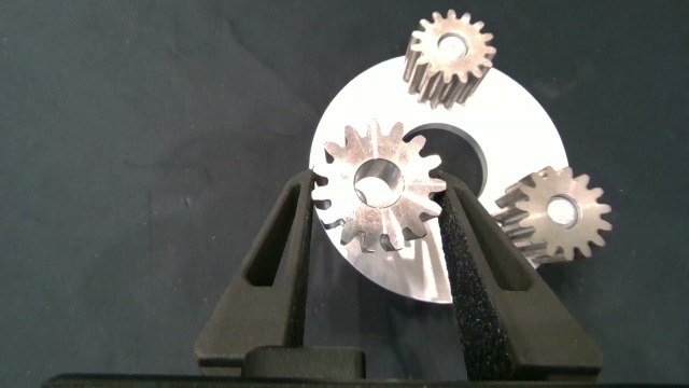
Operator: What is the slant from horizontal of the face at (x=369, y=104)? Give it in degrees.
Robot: 3°.
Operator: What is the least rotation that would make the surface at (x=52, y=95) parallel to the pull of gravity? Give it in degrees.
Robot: 90°.
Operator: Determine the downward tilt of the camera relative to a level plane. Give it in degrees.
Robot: 75°.
